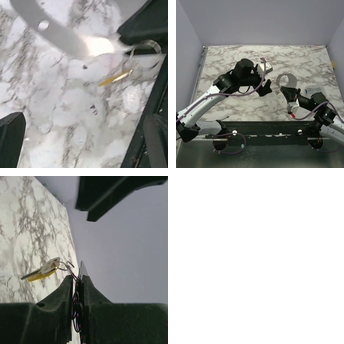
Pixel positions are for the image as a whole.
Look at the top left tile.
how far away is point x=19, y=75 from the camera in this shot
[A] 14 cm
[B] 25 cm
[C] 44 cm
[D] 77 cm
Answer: [C] 44 cm
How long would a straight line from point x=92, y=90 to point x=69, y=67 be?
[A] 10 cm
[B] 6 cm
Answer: [B] 6 cm
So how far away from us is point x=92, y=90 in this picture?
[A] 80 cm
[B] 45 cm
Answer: [B] 45 cm
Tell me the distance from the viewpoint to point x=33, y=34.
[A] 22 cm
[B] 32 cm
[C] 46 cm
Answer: [C] 46 cm
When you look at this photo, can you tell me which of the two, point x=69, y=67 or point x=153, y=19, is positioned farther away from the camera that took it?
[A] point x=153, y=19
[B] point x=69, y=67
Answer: [B] point x=69, y=67
